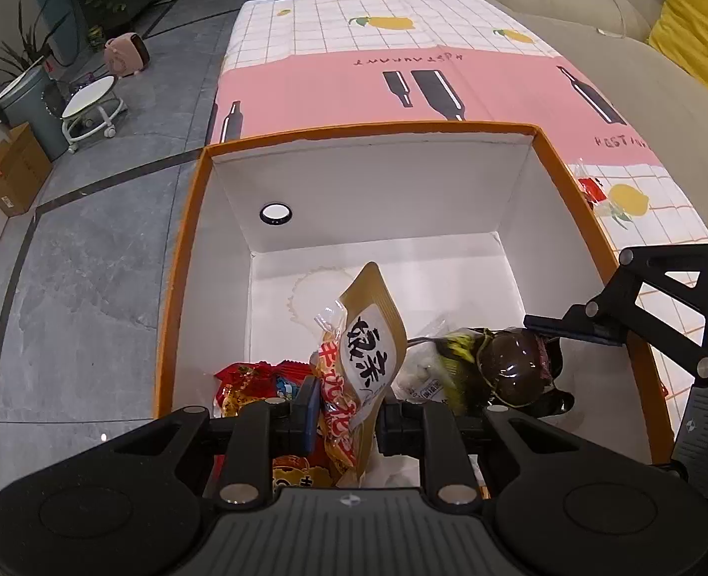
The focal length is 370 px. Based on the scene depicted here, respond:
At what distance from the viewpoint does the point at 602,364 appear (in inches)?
6.46

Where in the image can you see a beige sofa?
(647, 89)

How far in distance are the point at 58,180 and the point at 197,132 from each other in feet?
1.978

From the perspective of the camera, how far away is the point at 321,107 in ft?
1.333

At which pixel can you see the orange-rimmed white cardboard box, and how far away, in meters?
[373,130], 0.206 meters

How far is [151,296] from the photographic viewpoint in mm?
753

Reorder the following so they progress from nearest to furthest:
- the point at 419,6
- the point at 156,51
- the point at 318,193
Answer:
1. the point at 318,193
2. the point at 419,6
3. the point at 156,51

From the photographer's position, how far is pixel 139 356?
682 mm

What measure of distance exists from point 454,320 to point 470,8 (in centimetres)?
75.7

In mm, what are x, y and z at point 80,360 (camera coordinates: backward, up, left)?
(-675, -161, 626)

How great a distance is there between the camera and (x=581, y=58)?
20.38 inches

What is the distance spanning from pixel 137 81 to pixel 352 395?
190.0cm

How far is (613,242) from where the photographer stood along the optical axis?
0.297 metres

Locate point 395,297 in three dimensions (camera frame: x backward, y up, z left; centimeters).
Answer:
(-27.3, -0.7, -3.1)

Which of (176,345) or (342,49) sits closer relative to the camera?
(176,345)

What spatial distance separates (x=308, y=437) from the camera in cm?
9.6

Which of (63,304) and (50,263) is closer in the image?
(63,304)

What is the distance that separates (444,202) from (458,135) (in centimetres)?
6.1

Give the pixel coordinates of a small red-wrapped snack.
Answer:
(592, 188)

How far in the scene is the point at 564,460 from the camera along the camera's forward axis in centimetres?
6.3
